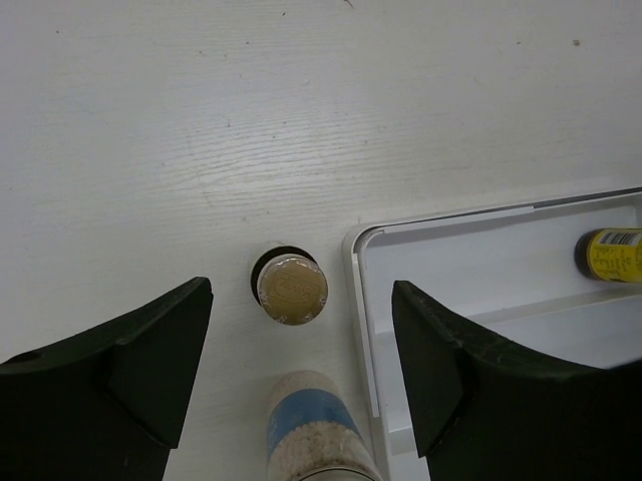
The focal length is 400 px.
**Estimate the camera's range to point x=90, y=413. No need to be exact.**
7 centimeters.

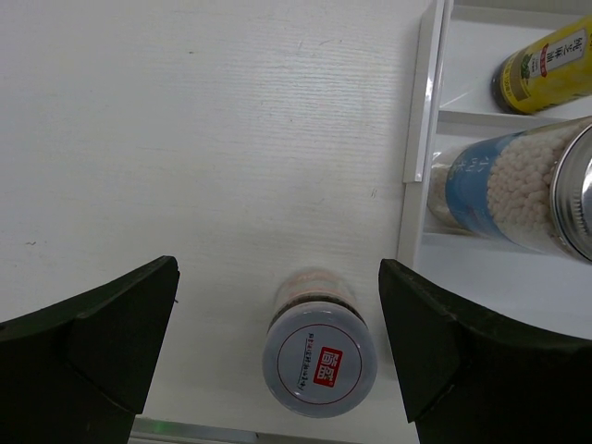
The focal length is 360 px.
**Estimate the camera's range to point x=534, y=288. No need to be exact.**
27 centimeters.

